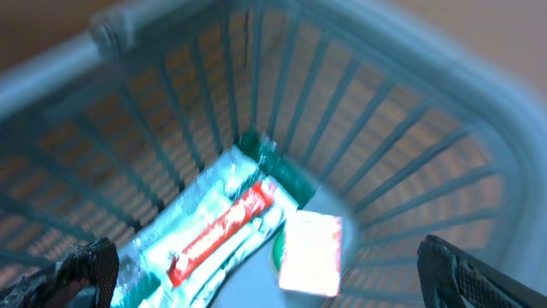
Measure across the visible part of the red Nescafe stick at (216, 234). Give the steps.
Real size ≈ 17.5 cm
Opposite edges: (168, 276), (274, 184)
Apparent size = √((274 - 168)² + (276 - 184)²) = 140 px
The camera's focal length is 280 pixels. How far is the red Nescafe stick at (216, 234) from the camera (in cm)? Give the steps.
Depth = focal length · real size / apparent size = 280 · 17.5 / 140 = 35.0 cm
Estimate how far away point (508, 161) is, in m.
0.190
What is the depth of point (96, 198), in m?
0.258
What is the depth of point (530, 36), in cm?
33.6
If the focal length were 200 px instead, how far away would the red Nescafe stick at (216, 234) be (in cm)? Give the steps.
Depth = focal length · real size / apparent size = 200 · 17.5 / 140 = 25.0 cm
